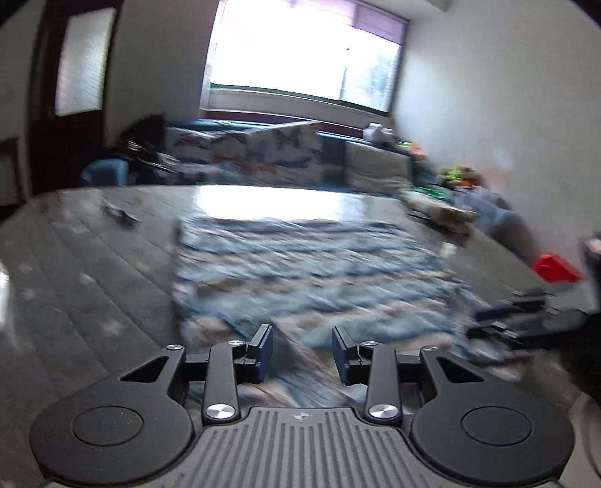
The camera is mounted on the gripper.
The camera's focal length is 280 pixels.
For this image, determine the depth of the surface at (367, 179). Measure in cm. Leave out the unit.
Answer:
204.2
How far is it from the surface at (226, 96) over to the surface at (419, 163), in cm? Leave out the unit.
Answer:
183.9
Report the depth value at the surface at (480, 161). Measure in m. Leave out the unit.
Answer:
1.753
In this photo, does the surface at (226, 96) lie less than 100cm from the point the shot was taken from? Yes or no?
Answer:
no
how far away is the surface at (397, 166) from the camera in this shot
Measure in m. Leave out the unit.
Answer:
2.096
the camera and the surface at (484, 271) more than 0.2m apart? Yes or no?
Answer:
yes
